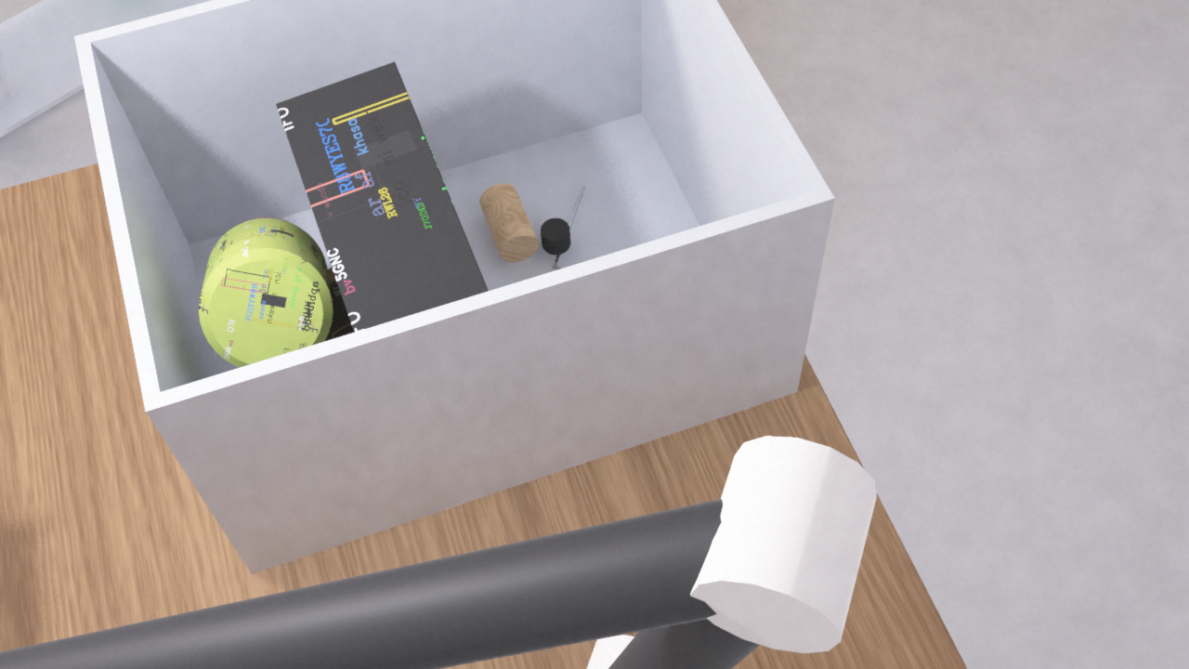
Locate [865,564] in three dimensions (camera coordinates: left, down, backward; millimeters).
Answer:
(-180, 153, -858)

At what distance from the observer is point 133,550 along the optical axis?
881 mm

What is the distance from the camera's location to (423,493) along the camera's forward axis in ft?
2.824

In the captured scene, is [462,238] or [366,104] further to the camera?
[366,104]

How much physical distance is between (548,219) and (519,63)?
0.395 ft

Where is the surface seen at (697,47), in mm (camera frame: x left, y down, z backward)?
(-70, -195, -880)

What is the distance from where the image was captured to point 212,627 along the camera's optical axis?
52.7 centimetres

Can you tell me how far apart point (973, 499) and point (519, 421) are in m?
0.969

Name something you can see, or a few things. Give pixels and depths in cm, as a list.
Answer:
- box [379,199]: 79.6 cm
- cap [555,236]: 98.6 cm

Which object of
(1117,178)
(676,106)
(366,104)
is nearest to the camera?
(366,104)

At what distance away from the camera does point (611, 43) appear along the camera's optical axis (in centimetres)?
100.2

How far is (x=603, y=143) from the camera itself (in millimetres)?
1063

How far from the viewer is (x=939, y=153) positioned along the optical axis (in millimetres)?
1938

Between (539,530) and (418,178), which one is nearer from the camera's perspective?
(418,178)

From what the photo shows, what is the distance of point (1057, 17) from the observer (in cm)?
208.7

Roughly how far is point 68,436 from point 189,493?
4.22 inches

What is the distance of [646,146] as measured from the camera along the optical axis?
1.060 metres

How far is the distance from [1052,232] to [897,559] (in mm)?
1131
